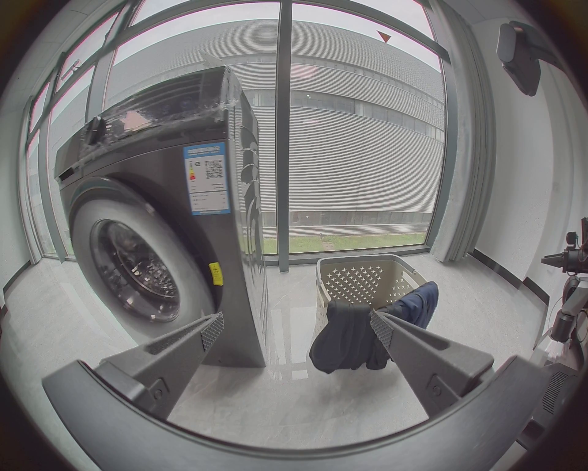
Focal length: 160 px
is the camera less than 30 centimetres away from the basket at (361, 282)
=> no
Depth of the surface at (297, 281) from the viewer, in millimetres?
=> 988 millimetres
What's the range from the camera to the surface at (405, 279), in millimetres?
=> 543 millimetres
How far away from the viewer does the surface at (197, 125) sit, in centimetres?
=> 17.8 centimetres
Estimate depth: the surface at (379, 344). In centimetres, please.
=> 36.6 centimetres
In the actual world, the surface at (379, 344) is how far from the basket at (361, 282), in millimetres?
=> 302 millimetres
